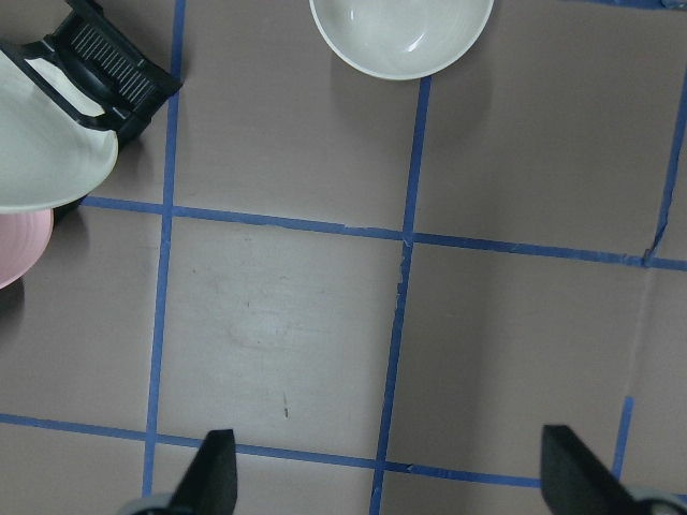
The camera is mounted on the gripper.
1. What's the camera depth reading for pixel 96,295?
50.8 cm.
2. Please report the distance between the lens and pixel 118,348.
51.3 cm.
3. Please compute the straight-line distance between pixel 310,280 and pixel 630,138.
33.7 cm.
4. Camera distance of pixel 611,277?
48.9 cm.
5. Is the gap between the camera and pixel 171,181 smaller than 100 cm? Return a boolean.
True
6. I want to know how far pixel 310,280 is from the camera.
50.0 cm.
